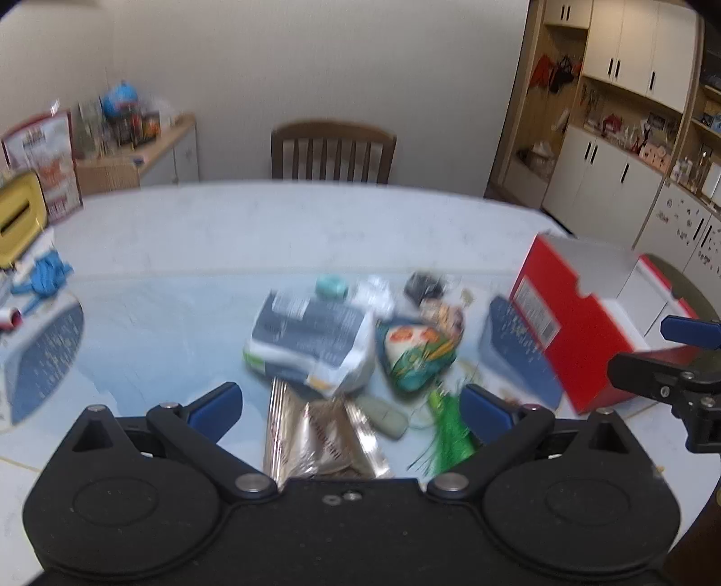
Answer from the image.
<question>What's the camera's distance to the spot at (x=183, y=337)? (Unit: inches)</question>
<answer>About 12.3 in.</answer>
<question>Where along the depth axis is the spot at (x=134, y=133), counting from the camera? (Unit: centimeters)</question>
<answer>Around 76.2 cm.</answer>
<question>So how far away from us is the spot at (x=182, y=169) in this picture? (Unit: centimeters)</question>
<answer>85.3 cm, roughly.</answer>
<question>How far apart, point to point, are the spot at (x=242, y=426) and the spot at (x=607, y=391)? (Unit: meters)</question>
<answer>About 0.363 m.</answer>
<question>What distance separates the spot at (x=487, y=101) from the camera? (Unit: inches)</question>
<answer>43.7 in or so.</answer>
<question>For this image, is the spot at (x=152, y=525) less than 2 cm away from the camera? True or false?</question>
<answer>False.</answer>
